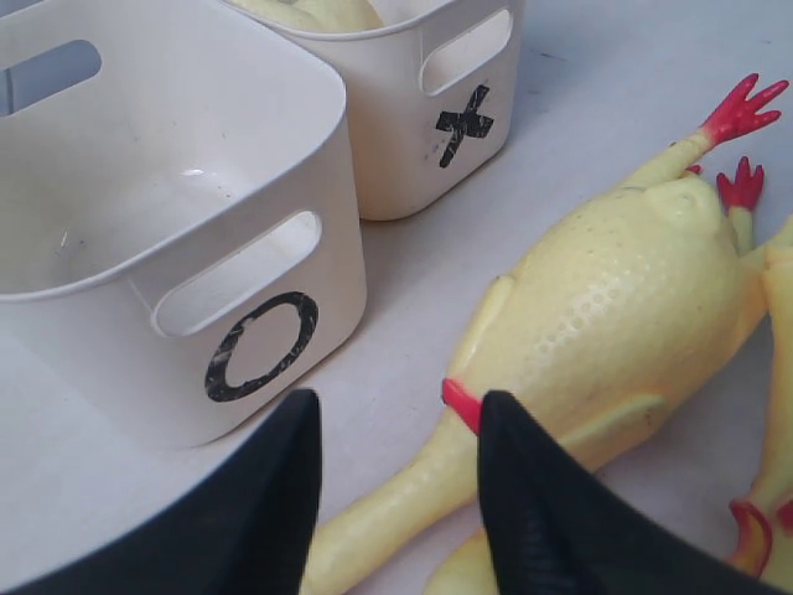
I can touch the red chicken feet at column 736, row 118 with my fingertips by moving 6 in right, 1 in up and 8 in forward.
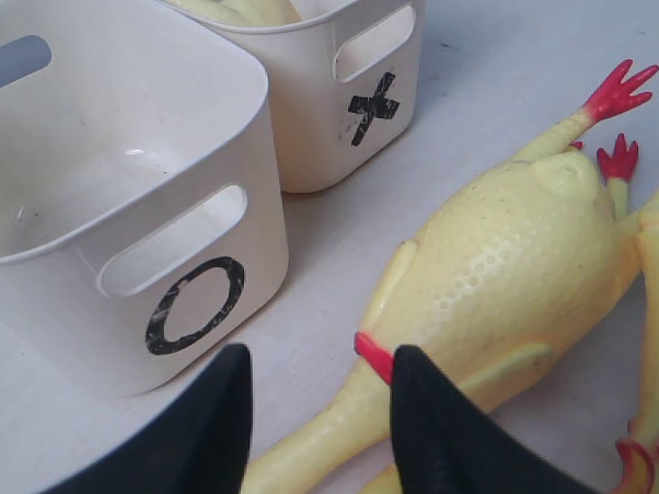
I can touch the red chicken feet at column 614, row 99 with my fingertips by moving 6 in right, 2 in up and 8 in forward.
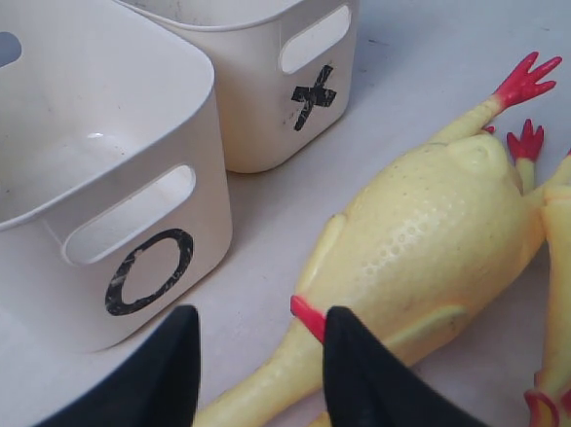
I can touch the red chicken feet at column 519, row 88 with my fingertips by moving 6 in right, 2 in up and 8 in forward.
